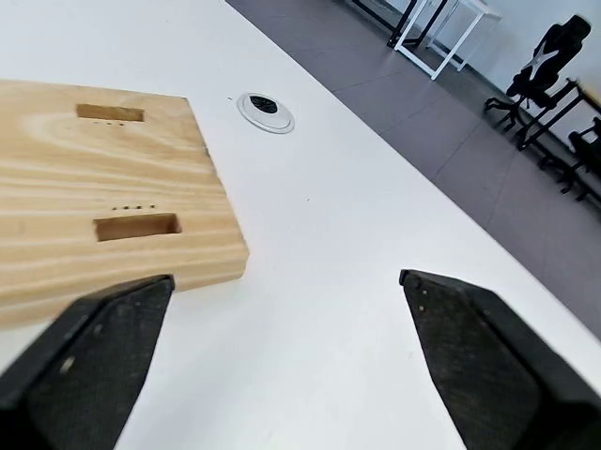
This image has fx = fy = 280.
Range to the spot at pixel [71, 274] (inches)? Just the number.
Answer: 4.7
Range to the spot at pixel [109, 219] (inches)? Just the number.
Answer: 5.5
Range to the spot at pixel [27, 399] (inches)? Just the number.
Answer: 1.8
Range to the spot at pixel [320, 326] (inches)? Just the number.
Answer: 6.9
Range to the spot at pixel [99, 90] (inches)? Just the number.
Answer: 7.1
